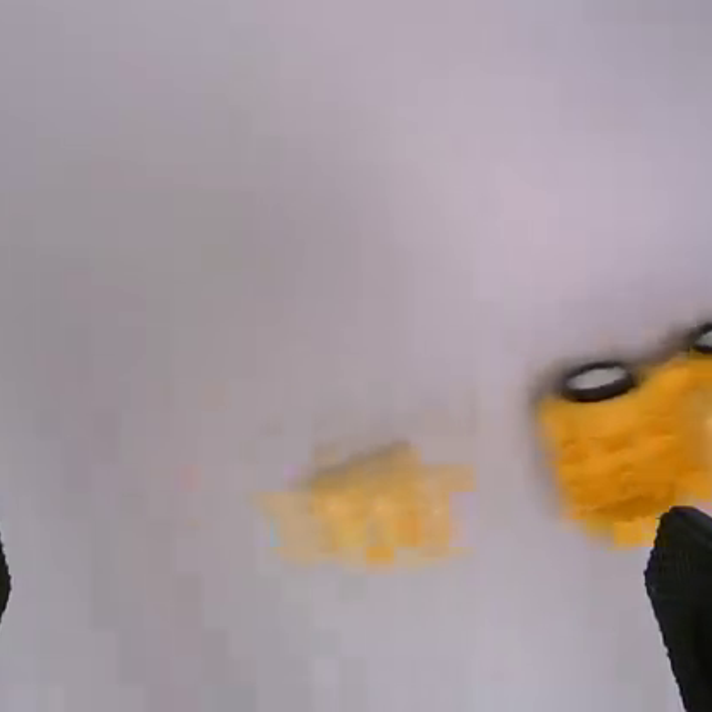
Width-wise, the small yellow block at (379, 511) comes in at 0.047 metres.
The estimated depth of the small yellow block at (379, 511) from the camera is 0.238 metres.
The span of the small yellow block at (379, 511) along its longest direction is 0.075 metres.
